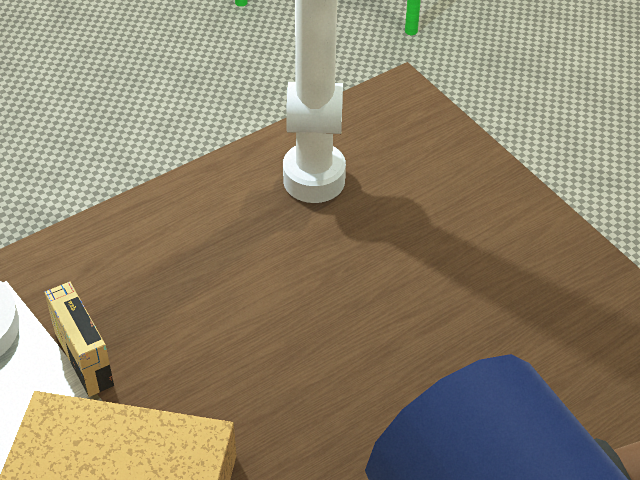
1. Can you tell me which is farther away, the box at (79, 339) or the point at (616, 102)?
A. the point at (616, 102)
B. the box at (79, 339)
A.
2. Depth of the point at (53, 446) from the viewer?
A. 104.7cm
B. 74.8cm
A.
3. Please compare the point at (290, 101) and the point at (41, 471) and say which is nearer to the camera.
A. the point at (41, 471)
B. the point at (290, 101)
A.
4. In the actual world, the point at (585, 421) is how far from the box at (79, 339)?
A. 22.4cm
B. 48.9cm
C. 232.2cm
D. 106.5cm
B.
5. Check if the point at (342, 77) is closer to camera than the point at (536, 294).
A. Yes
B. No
B.
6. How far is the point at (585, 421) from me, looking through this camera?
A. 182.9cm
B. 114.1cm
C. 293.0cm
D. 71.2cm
B.
